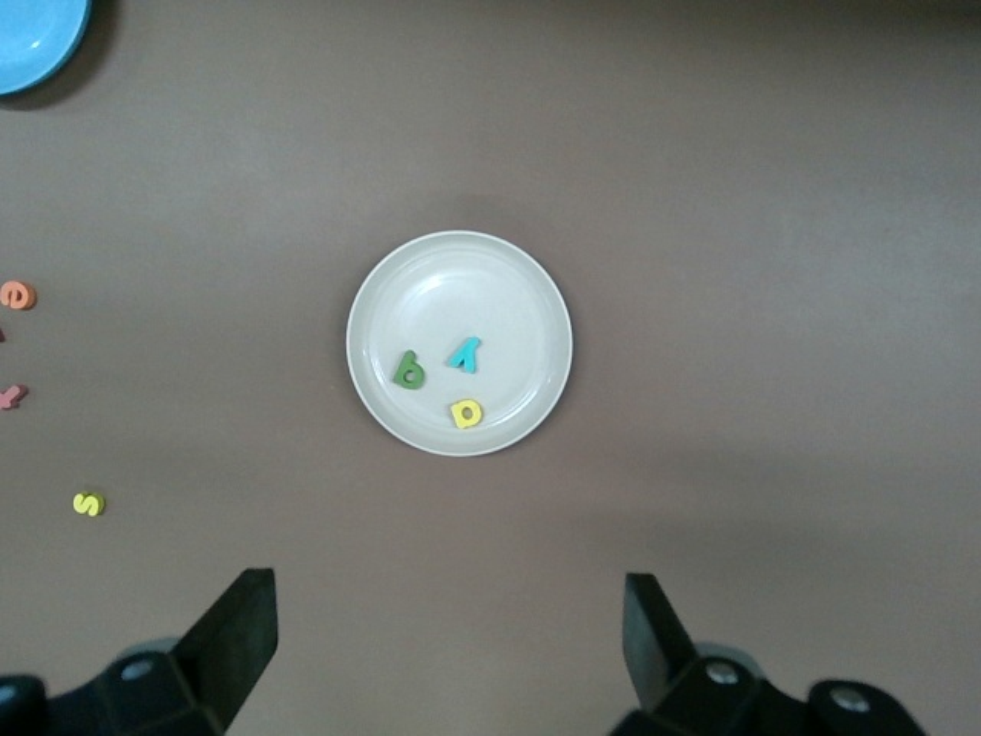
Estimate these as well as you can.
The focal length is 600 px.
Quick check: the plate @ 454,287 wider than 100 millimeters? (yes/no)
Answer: Yes.
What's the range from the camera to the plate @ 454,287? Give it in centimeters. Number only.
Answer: 53.2
